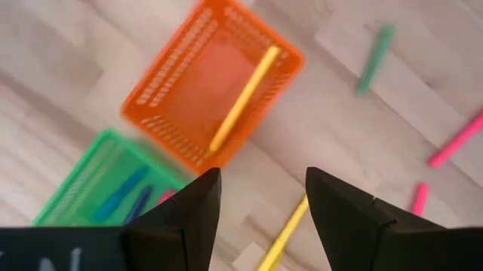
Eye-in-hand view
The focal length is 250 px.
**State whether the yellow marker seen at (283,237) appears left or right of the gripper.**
Confirmed: right.

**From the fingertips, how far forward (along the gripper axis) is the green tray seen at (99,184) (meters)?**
The green tray seen at (99,184): 0.162 meters.

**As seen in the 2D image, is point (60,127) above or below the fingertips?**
In the 2D image, point (60,127) is above the fingertips.

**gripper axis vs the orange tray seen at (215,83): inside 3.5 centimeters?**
No

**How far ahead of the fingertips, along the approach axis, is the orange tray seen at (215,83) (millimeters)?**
Looks like 198 millimeters.

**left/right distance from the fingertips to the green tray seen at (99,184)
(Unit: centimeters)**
About 18.7 centimeters left.

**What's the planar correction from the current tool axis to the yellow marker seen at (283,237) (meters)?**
It's 0.039 meters right and 0.164 meters down.

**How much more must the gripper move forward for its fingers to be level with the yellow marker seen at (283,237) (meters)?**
I'd say 0.146 meters.

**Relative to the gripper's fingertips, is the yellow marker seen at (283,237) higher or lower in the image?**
The yellow marker seen at (283,237) is lower in the image.

